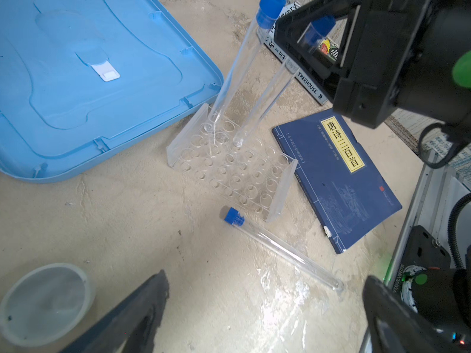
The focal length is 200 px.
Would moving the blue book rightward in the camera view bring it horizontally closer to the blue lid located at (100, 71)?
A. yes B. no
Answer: B
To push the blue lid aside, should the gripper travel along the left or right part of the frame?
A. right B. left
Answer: B
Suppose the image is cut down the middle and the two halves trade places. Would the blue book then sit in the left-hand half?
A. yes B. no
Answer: A
